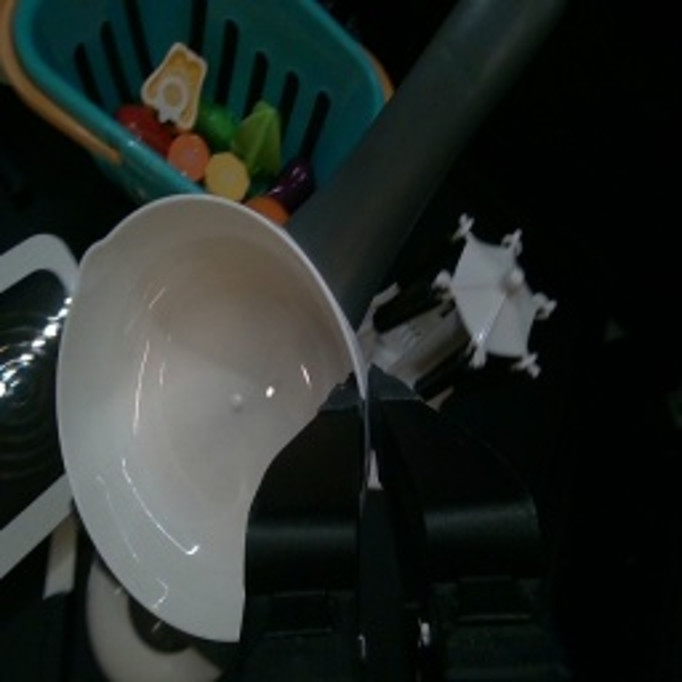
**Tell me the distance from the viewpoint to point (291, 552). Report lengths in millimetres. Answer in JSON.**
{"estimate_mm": 71}

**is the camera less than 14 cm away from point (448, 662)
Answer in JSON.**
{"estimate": true}

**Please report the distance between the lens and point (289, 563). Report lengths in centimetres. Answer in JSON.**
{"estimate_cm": 7.1}

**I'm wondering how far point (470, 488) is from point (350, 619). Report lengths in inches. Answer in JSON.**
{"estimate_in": 1.1}

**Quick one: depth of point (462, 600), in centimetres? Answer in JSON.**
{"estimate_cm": 7.0}

